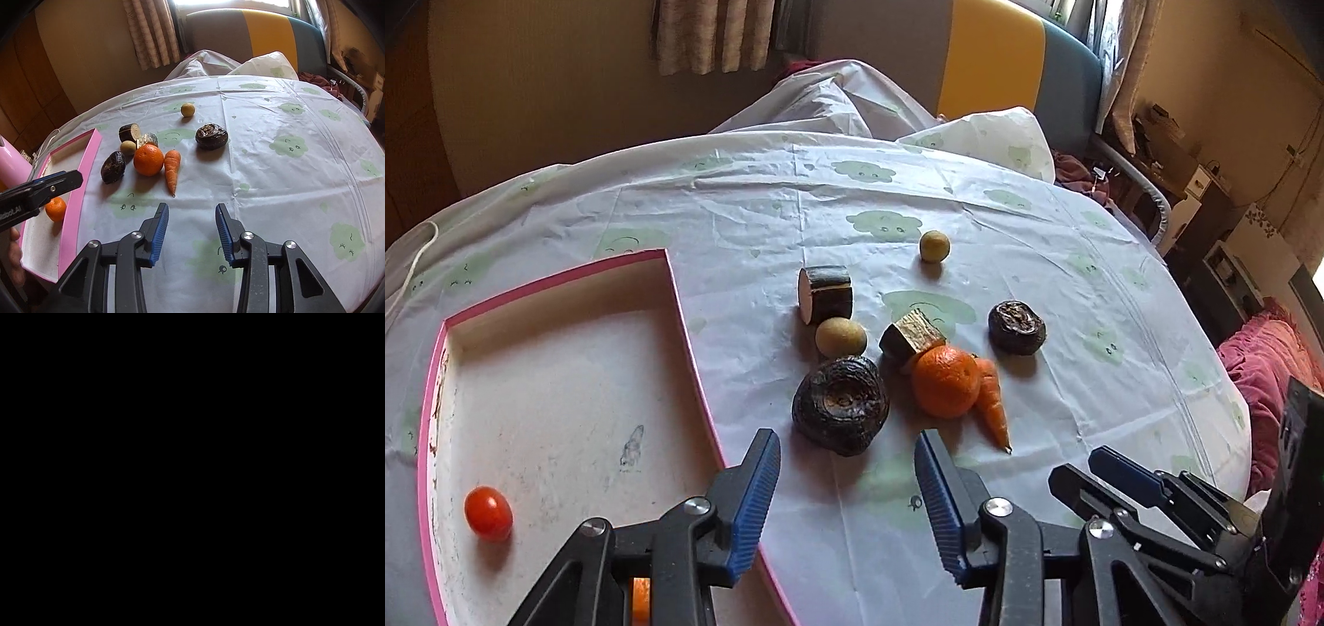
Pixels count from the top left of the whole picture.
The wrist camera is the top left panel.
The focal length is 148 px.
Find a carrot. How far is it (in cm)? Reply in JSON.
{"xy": [172, 170], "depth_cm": 17.1}
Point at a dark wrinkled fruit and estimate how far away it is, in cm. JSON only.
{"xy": [113, 164], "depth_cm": 18.0}
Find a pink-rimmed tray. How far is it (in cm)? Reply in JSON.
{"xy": [82, 169], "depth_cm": 19.4}
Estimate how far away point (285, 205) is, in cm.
12.9
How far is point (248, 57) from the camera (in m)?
0.722
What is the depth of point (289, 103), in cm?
24.0
